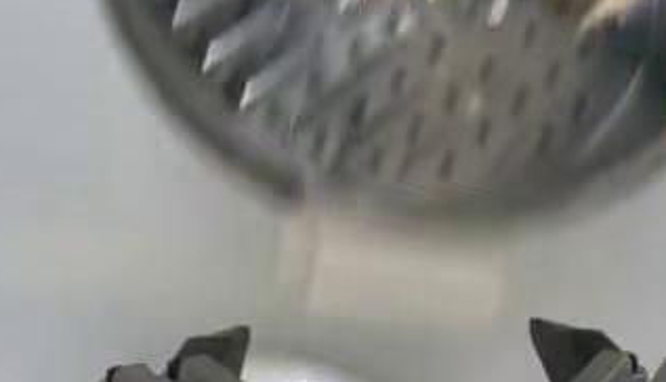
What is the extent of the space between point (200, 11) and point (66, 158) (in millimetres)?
178

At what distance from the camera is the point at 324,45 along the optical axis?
1.032ft

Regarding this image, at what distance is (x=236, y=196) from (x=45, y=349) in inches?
5.78

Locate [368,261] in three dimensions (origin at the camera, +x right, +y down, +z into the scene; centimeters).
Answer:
(1.4, 2.7, 26.7)

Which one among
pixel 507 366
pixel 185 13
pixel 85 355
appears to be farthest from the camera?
pixel 507 366

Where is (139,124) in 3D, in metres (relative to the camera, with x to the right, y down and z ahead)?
(-0.121, -0.042, 0.441)

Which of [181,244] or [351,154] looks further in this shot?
[181,244]

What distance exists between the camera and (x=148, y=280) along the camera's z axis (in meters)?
0.437

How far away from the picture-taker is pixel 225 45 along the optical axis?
30.4cm

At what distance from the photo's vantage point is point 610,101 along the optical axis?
340 millimetres

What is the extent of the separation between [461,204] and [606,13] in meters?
0.136

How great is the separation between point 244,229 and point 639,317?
0.291m

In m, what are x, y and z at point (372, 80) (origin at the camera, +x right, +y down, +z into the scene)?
(0.019, -0.051, 0.319)

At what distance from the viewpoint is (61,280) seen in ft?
1.407

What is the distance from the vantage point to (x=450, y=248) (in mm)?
274

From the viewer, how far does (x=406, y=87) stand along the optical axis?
1.058 ft

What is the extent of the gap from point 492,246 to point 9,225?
299 mm

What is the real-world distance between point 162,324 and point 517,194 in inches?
9.63

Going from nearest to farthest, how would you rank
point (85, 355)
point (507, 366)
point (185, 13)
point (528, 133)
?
point (185, 13)
point (528, 133)
point (85, 355)
point (507, 366)

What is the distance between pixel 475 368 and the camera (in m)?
0.472

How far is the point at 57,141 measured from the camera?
432 mm
